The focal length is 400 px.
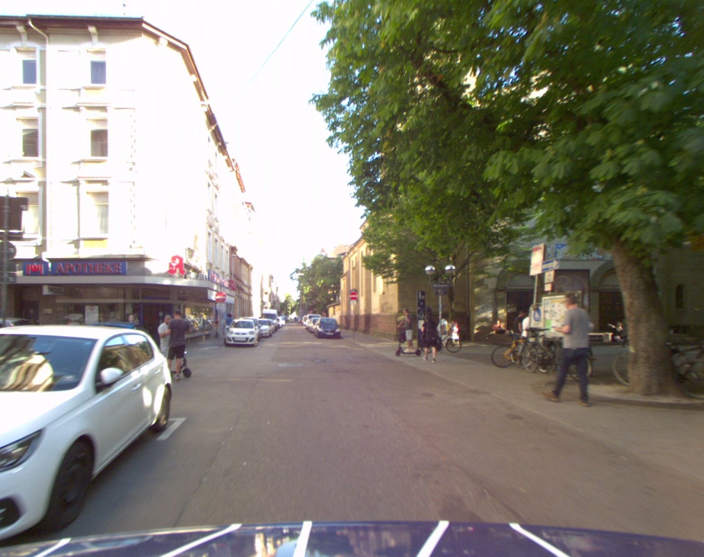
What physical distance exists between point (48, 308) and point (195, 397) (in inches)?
551

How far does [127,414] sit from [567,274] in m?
25.9

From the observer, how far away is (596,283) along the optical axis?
82.9 ft

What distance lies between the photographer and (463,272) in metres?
25.2

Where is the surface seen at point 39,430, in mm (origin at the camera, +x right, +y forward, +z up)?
(-2310, 2642, -1114)

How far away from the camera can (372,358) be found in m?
16.2

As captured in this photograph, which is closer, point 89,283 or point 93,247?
point 89,283

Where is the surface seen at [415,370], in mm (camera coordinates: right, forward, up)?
(1914, 12733, -2911)

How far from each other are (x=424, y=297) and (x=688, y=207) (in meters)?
14.3

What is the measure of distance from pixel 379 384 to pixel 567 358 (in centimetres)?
441

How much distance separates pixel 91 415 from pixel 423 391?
711cm

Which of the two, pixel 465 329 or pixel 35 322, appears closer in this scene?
pixel 35 322

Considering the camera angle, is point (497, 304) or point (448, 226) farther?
point (497, 304)

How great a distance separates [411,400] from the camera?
26.4 feet

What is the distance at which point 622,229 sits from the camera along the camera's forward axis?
619 cm

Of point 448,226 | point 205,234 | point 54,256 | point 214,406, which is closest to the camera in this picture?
point 214,406

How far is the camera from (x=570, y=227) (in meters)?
7.45

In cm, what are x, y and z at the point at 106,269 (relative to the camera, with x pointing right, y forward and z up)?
(-1049, 1626, 41)

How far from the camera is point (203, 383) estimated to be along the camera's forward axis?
993 centimetres

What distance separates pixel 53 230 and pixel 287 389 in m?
15.4

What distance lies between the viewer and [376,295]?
110ft

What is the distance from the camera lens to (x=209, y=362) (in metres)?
14.5

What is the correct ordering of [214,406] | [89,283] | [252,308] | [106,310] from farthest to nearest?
1. [252,308]
2. [106,310]
3. [89,283]
4. [214,406]
